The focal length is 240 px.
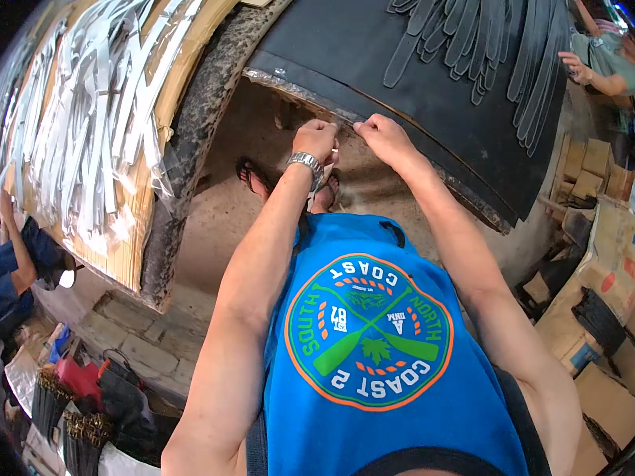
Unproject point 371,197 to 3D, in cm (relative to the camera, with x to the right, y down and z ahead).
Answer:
(28.1, -21.4, 123.8)

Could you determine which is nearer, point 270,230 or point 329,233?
point 270,230

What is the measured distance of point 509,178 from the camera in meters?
0.459

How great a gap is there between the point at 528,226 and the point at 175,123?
224.6 cm

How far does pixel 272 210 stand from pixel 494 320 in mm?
324

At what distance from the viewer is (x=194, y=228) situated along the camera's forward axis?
124.9cm

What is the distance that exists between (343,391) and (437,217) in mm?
272

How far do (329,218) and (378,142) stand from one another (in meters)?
0.226

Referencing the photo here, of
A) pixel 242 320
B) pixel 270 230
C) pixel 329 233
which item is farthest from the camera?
pixel 329 233

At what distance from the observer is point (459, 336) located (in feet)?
0.656

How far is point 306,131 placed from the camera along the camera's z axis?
0.377 meters

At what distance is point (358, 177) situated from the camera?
3.899ft

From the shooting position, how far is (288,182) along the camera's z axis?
1.099 feet

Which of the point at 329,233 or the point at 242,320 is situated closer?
the point at 242,320

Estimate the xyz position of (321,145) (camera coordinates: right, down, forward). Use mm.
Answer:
(5, -146, 364)

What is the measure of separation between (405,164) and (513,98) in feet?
1.384

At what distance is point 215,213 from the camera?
1236 millimetres

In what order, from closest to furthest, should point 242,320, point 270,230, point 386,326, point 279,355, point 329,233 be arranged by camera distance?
point 279,355
point 386,326
point 242,320
point 270,230
point 329,233

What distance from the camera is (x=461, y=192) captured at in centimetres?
48.5

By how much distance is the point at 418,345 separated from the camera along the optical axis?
8.51 inches

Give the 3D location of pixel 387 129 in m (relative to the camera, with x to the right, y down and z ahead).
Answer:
(0.107, -0.171, 0.345)

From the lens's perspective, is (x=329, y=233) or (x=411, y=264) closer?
(x=411, y=264)

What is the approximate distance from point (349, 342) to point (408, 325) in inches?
2.90
